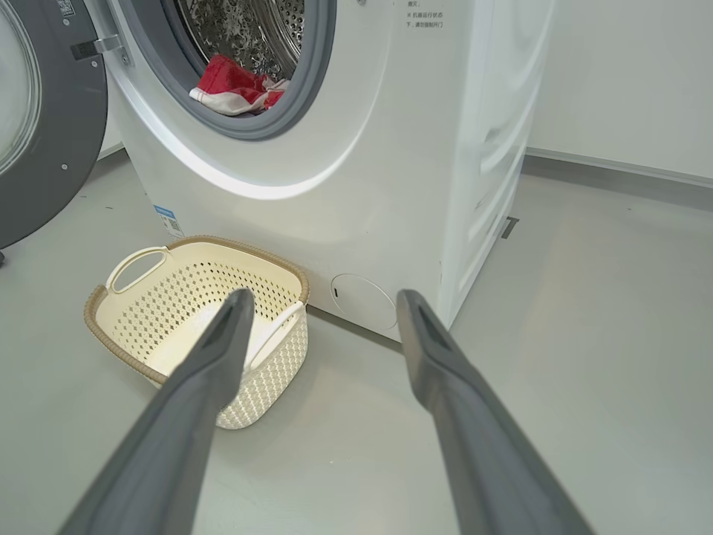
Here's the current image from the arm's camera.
Question: What's the spatial distance between the drum seal near (251, 126) and the clothes near (232, 85)? Use a full sentence.
Answer: As the crow flies, the drum seal near (251, 126) to the clothes near (232, 85) is 121 mm.

Question: How far is the drum seal near (251, 126) from me, looking through this camera? Use a full sentence.
Answer: From the look of it, the drum seal near (251, 126) is 489 mm from the camera.

Question: How far off is the spot at (535, 292) from whoever took this picture? Use a full sentence.
Answer: The range from the camera to the spot at (535, 292) is 722 mm.

Question: If I drew a straight line from the blue label near (166, 214) to the spot at (588, 224), how long would it be? Use a full sentence.
Answer: The spot at (588, 224) lies at a distance from the blue label near (166, 214) of about 906 mm.

Question: Is it the blue label near (166, 214) or the clothes near (232, 85) that's closer to the camera? Use a full sentence.
Answer: In the comparison between the blue label near (166, 214) and the clothes near (232, 85), the closer to the camera is the clothes.

Question: At what distance from the camera does the spot at (278, 434) appear? Use a full sentence.
Answer: The spot at (278, 434) appears at a camera distance of 501 mm.

